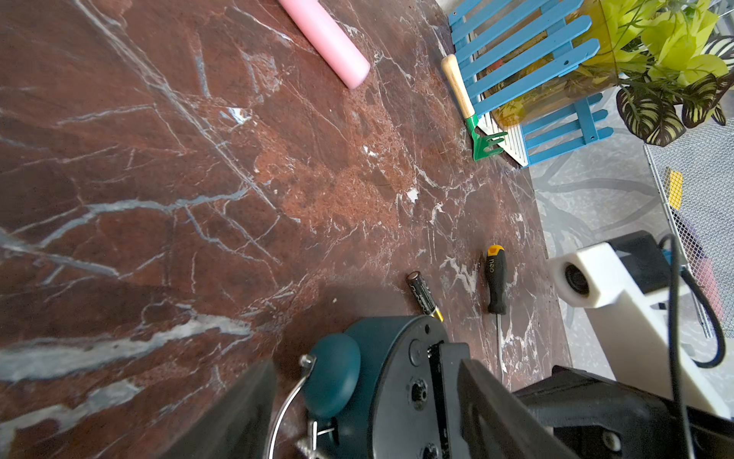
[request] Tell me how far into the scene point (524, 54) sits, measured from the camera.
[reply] 37.3 cm.
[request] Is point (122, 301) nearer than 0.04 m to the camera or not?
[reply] No.
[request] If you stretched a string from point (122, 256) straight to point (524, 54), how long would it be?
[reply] 49.2 cm.
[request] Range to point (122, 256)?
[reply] 10.6 cm.
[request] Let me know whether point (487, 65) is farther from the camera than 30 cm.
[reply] Yes.
